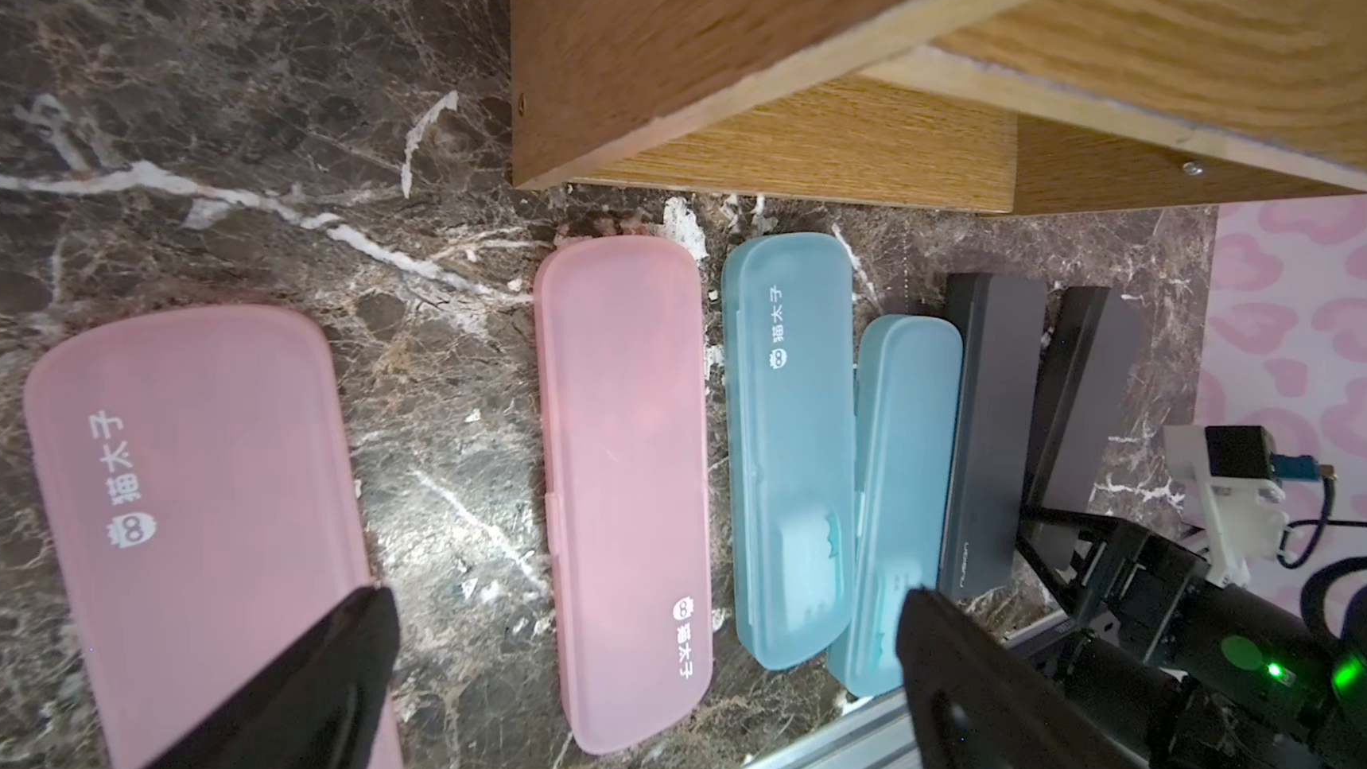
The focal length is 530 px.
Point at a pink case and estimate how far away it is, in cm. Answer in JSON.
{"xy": [617, 290], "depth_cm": 22.4}
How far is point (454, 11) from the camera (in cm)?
20.2
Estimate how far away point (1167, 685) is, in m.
0.315
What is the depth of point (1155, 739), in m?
0.312
